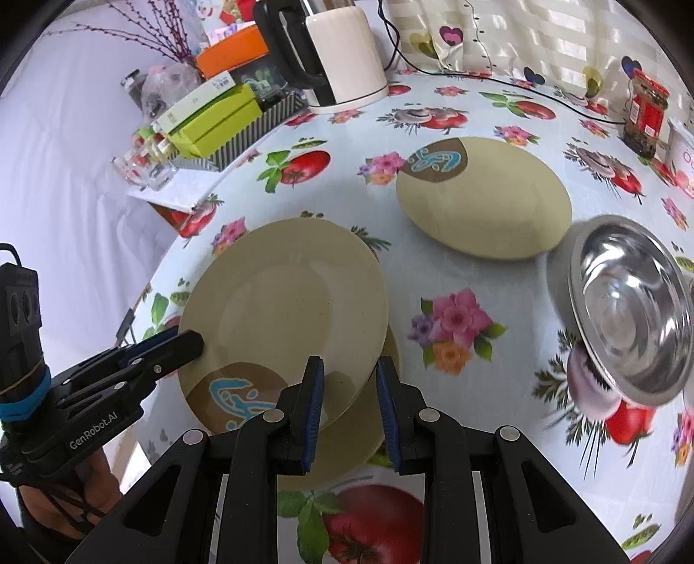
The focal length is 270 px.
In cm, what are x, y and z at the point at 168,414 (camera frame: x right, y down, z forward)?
(-16.4, 11.0, 18.9)

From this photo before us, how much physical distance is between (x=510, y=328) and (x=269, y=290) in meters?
0.158

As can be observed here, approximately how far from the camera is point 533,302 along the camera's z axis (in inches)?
5.65

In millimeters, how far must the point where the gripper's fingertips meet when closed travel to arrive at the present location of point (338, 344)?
16

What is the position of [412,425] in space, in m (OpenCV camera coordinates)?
(0.021, 0.041, 0.075)

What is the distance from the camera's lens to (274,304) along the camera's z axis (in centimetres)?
16.8

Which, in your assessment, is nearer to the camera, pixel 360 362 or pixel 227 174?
pixel 360 362

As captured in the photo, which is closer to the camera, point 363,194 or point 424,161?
point 424,161

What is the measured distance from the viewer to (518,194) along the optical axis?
0.577ft

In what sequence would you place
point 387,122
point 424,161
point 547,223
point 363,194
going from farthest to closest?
point 387,122
point 363,194
point 424,161
point 547,223

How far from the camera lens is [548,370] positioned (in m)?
0.122

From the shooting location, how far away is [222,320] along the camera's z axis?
17.1 centimetres

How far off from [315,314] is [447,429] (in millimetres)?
103

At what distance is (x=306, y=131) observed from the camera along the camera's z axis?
0.346 metres

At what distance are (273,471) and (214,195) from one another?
0.374 metres

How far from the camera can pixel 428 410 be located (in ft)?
0.260

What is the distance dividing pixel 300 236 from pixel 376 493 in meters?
0.169

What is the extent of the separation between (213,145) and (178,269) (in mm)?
254

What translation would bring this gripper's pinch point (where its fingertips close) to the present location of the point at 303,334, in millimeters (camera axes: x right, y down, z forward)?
(-26, -14, 22)

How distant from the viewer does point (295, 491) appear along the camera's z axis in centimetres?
13.4

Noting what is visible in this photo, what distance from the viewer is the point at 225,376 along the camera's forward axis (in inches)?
5.87

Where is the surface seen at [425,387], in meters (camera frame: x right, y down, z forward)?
(0.046, 0.054, 0.144)

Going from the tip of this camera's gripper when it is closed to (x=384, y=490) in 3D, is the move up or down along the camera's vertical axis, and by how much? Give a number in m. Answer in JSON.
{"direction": "down", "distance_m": 0.074}

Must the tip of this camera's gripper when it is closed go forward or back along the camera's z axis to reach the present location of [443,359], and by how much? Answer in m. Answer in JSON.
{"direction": "forward", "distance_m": 0.019}

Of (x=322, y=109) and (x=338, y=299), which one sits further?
(x=322, y=109)

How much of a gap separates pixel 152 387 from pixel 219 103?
0.452m

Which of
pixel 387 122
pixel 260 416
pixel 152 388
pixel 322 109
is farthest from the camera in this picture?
pixel 322 109
